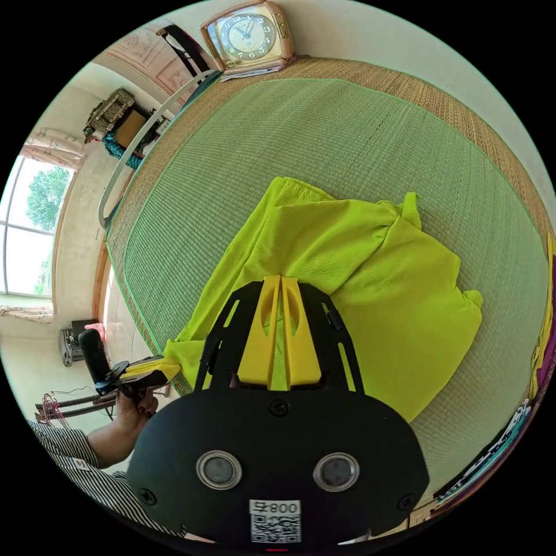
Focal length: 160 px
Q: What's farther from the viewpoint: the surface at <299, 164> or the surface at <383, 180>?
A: the surface at <299, 164>
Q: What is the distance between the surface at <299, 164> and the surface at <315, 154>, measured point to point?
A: about 32 mm
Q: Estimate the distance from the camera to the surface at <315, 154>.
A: about 203 mm
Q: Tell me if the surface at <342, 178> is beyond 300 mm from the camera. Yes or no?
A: no
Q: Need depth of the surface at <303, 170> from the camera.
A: about 206 mm
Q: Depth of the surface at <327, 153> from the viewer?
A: about 198 mm
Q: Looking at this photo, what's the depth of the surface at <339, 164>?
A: about 192 mm
